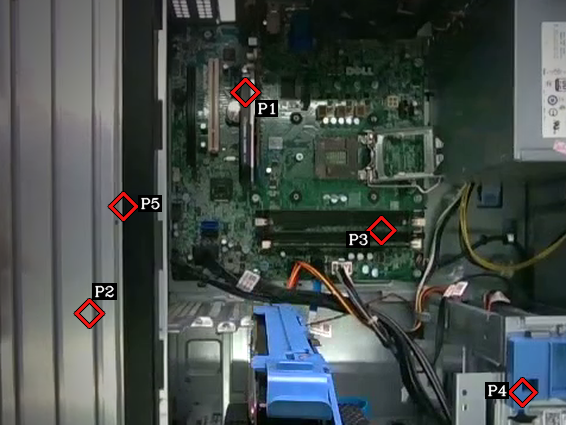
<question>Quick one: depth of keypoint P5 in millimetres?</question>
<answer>289 millimeters</answer>
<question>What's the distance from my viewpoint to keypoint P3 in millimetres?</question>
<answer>456 millimeters</answer>
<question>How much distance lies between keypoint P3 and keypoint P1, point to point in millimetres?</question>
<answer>182 millimeters</answer>
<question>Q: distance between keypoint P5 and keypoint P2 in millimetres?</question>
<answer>216 millimeters</answer>
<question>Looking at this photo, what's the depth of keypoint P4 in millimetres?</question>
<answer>306 millimeters</answer>
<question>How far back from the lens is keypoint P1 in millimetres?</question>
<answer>446 millimeters</answer>
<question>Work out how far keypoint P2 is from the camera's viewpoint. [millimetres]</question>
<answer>453 millimeters</answer>
